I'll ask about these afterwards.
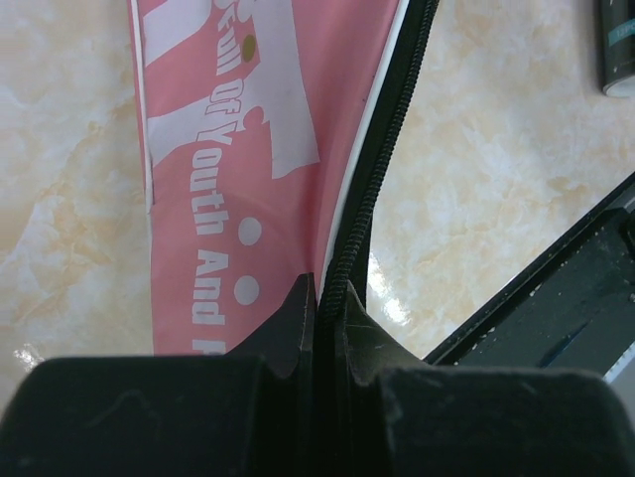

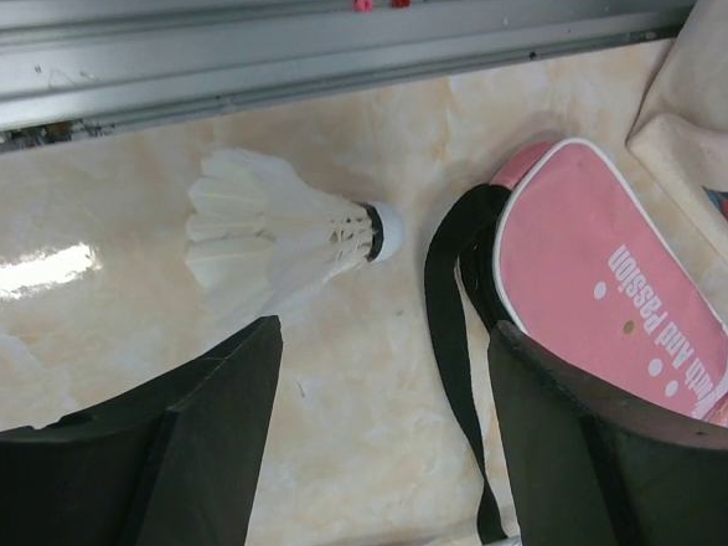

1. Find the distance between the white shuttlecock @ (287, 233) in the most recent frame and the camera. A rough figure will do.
180 mm
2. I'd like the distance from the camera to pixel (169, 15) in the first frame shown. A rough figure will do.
242 mm
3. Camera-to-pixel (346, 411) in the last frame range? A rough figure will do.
244 mm
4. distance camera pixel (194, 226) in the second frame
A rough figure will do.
194 mm
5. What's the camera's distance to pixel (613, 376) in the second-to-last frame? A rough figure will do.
373 mm
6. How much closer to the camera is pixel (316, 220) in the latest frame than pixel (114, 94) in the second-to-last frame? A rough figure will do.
64 mm
